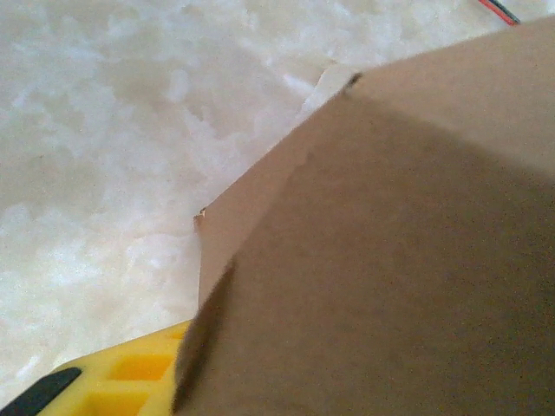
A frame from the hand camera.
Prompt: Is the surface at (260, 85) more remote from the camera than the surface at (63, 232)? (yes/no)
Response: yes

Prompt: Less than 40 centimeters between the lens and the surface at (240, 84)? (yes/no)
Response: yes

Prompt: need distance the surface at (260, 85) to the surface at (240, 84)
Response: 1.5 centimeters

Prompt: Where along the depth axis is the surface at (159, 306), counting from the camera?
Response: 21.4 centimeters

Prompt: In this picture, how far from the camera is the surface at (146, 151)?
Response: 22.8 centimeters

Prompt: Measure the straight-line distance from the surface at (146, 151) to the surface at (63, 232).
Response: 7.2 centimeters

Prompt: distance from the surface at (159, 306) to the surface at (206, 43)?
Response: 19.0 centimeters

